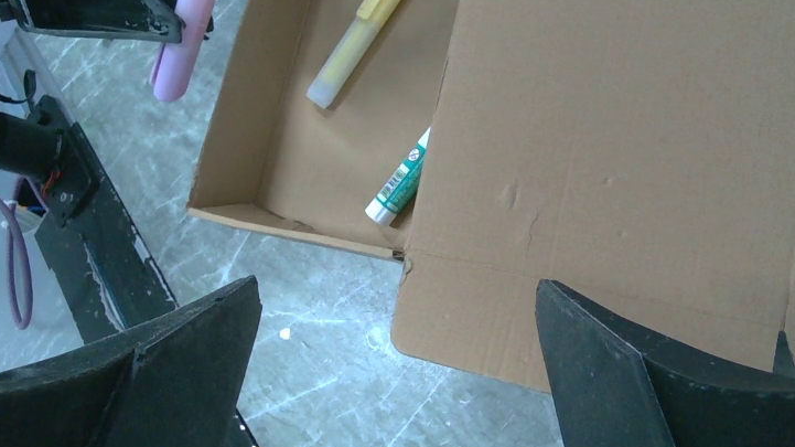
Left/right direction to push the green-and-white glue stick at [398, 190] to the pink marker at [174, 65]: left.
Vertical direction of the green-and-white glue stick at [398, 190] from the pink marker at [174, 65] in the frame: down
